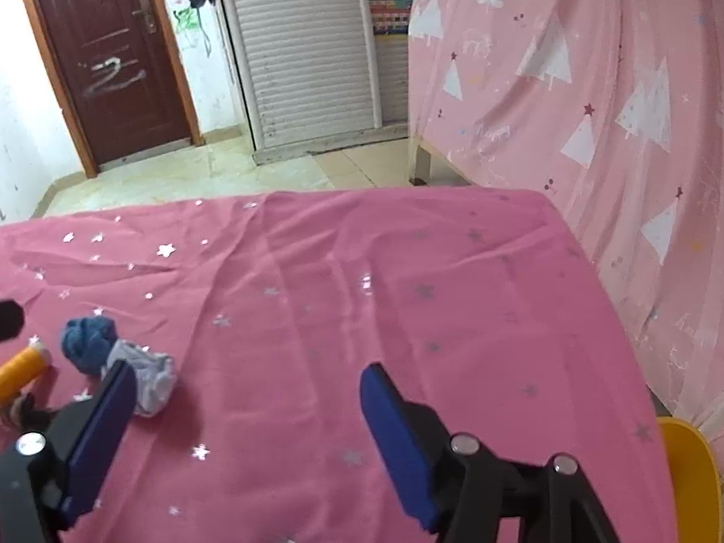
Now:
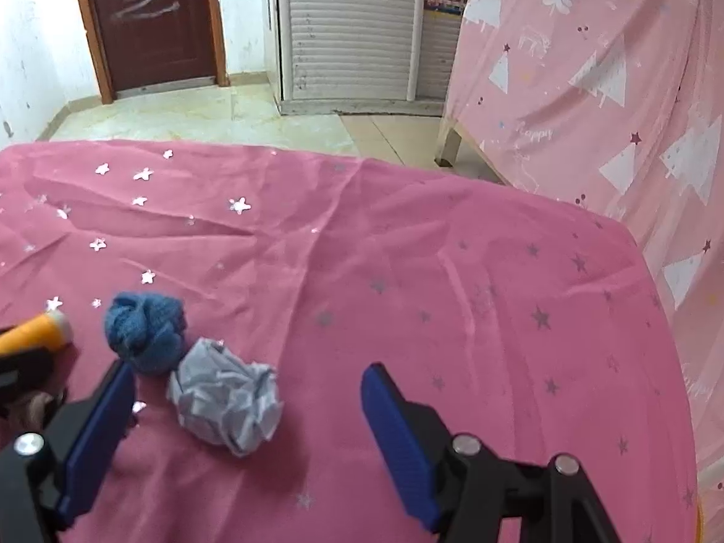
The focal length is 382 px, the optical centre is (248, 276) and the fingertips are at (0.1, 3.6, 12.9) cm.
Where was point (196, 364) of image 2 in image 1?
[114, 356]
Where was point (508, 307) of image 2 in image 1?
[389, 288]
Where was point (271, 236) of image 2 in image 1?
[189, 268]
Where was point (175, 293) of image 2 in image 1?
[113, 317]
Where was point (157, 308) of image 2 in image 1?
[91, 323]
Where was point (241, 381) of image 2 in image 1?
[145, 364]
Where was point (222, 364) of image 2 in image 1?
[131, 354]
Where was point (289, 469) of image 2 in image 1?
[188, 430]
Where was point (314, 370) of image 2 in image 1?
[213, 358]
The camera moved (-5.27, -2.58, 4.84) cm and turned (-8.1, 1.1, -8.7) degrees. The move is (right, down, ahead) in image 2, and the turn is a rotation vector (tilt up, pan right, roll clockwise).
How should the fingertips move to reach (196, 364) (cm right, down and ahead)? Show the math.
Match in image 1: (114, 356)
Lens distortion: too large to triangulate
Estimated depth ~ 12.6 cm
Right of the camera = (x - centre x) * depth / focal length = (196 - 248) * 12.6 / 382 = -1.7 cm
Down from the camera = (y - centre y) * depth / focal length = (364 - 276) * 12.6 / 382 = 2.9 cm
Offset = (right, down, depth) - fingertips = (-1.7, 2.9, 12.6) - (0.1, 3.6, 12.9) = (-1.8, -0.7, -0.3) cm
Between the fingers? yes
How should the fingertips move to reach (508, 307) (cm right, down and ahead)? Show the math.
Match in image 1: (389, 288)
Lens distortion: too large to triangulate
Estimated depth ~ 15.5 cm
Right of the camera ~ 12.7 cm
Down from the camera ~ 1.5 cm
Offset = (right, down, depth) - fingertips = (12.7, 1.5, 15.5) - (0.1, 3.6, 12.9) = (12.6, -2.1, 2.6) cm
Between the fingers? no
